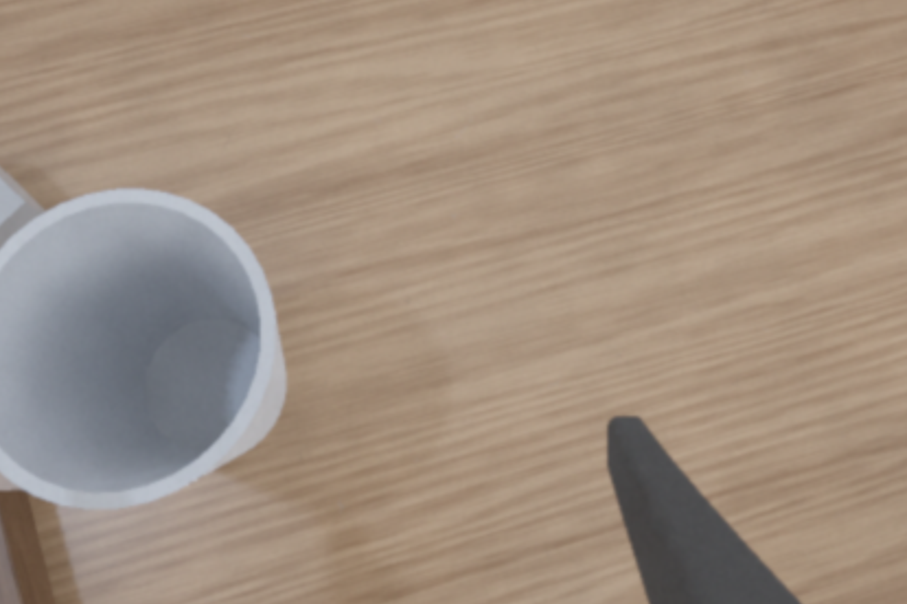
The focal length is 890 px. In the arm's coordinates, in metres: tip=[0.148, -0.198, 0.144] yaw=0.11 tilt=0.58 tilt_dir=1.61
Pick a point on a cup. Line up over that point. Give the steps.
Cup: at (119, 351)
Spot straight below the gripper: (333, 459)
Error right in the picture ≈ -0.059 m
Error up in the picture ≈ 0.031 m
Picture right, in the arm's axes = (cos(yaw), sin(yaw)) = (cos(0.11), sin(0.11)) = (0.994, 0.110)
Picture up, in the arm's axes = (-sin(yaw), cos(yaw)) = (-0.110, 0.994)
Move = error right × picture right + error up × picture up = -0.059 × (0.994, 0.110) + 0.031 × (-0.110, 0.994) = (-0.062, 0.024) m
Goal = tip + move = (0.148, -0.198) + (-0.062, 0.024) = (0.086, -0.174) m
Distance to move = √((-0.062)² + 0.024²) = 0.066 m
Lined up before the move (within 0.02 m)? 0.066 ≥ 0.02, so no
